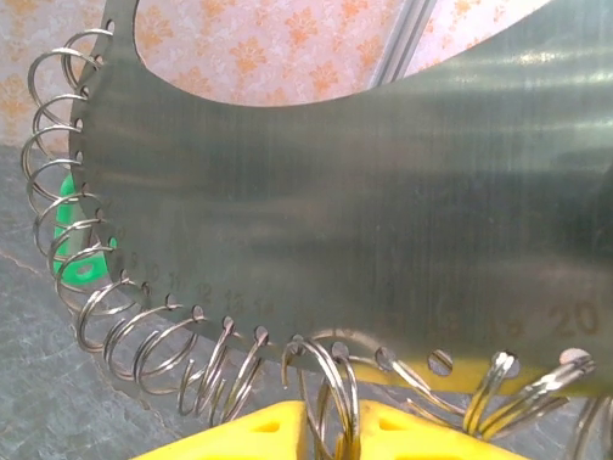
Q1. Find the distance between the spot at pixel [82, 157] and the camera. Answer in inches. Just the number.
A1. 5.4

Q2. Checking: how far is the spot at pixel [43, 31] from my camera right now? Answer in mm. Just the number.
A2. 578

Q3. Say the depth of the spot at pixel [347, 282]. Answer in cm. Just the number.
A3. 9.5

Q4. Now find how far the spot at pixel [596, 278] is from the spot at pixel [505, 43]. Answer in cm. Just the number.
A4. 4.3

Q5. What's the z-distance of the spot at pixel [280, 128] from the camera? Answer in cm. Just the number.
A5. 9.6

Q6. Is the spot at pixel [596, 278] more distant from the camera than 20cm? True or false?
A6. false

